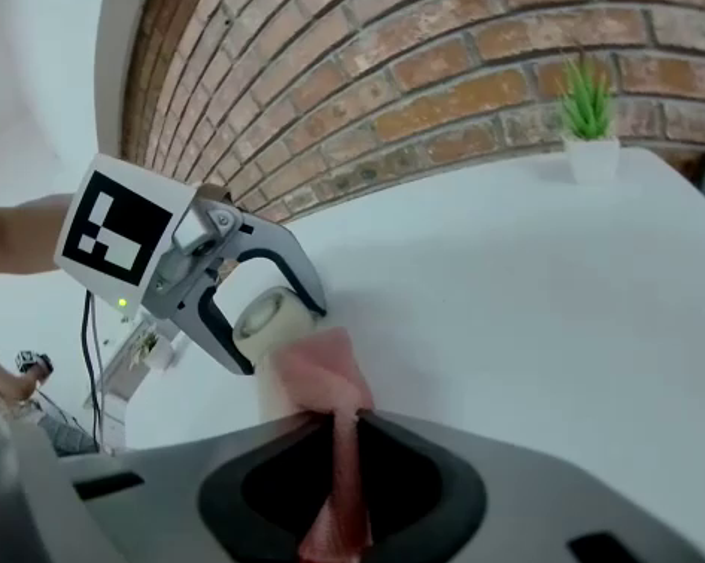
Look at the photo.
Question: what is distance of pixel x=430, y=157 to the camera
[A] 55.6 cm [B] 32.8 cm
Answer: B

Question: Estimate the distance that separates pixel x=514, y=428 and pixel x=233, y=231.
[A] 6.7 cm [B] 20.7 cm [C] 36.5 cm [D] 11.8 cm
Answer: B

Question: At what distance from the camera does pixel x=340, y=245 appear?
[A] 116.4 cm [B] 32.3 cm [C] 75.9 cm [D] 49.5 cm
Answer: B

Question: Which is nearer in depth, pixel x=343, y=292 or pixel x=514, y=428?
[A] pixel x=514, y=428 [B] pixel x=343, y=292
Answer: A

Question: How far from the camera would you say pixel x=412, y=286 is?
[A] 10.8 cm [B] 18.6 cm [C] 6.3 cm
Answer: B

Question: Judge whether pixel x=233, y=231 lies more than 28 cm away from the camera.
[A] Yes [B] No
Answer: B

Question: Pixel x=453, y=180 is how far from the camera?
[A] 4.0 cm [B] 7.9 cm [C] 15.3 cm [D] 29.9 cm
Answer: D

